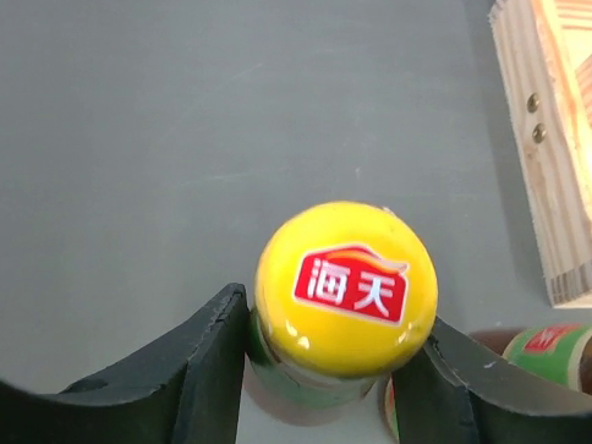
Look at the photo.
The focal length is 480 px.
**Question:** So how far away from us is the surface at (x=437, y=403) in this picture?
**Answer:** I'd estimate 3.2 inches.

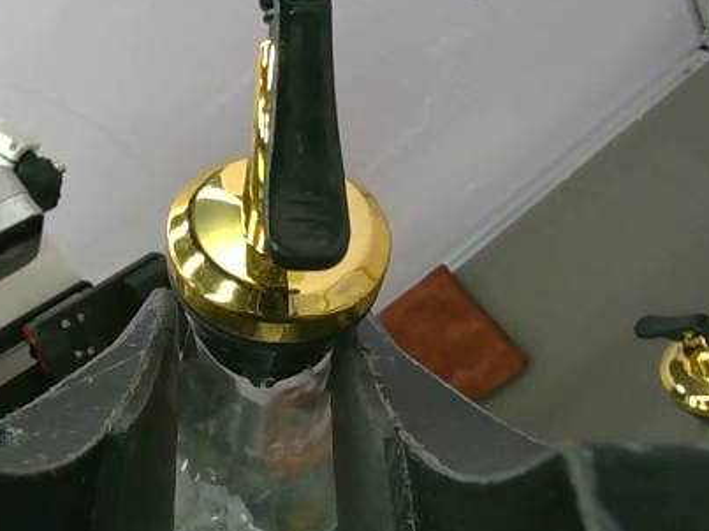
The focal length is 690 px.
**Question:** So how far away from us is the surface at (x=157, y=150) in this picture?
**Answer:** I'd estimate 25.8 inches.

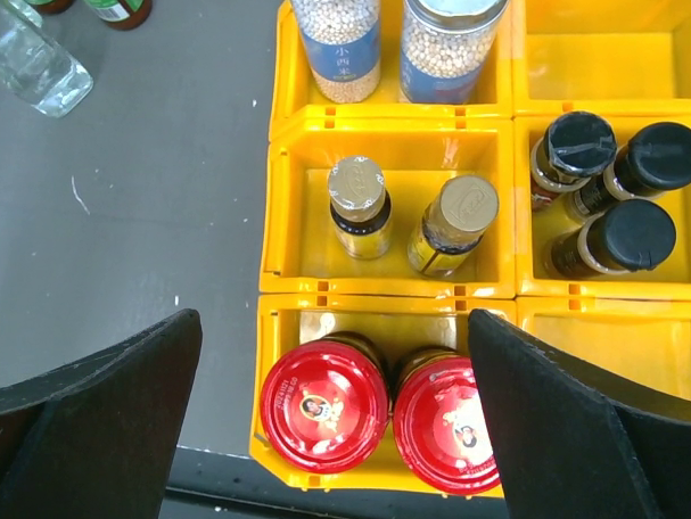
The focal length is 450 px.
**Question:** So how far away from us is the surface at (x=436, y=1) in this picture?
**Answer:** I'd estimate 9.2 inches.

